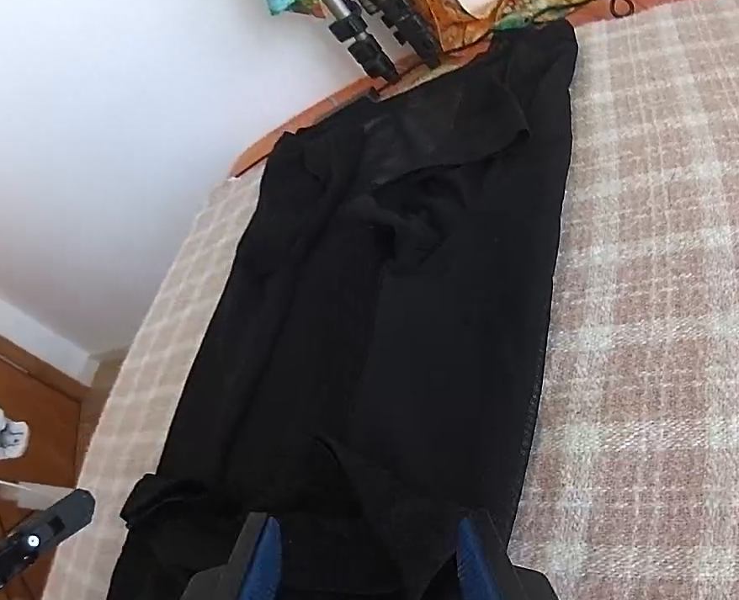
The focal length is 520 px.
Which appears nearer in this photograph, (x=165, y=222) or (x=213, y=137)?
(x=213, y=137)

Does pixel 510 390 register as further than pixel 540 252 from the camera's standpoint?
No

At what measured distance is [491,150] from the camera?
0.864 ft

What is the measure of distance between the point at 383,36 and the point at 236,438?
348mm

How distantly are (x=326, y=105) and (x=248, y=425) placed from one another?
1.138ft

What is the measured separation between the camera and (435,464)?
0.184m

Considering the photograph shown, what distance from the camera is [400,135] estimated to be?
1.172 feet

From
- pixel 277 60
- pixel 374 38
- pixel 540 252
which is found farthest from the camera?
pixel 277 60

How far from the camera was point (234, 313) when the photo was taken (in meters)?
0.347

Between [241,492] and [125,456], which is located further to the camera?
[125,456]

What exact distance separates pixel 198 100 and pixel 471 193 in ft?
1.465

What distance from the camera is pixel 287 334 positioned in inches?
12.19

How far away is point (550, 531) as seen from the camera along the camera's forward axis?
14.4 centimetres

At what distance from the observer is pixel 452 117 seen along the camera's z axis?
0.329 m

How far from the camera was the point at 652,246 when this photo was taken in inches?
7.23

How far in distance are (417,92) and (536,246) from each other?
21.8cm

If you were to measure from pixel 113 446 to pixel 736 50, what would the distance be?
20.88 inches

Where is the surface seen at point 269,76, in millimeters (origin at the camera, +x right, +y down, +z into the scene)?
(-107, -249, 529)

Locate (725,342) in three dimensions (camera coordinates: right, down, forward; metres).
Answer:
(0.118, 0.009, 0.144)

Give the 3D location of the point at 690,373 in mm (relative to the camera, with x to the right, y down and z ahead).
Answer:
(105, 20, 145)

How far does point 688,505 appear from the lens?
123mm

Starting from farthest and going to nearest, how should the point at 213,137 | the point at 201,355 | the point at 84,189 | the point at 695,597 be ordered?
the point at 84,189
the point at 213,137
the point at 201,355
the point at 695,597

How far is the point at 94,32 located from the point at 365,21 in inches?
13.17
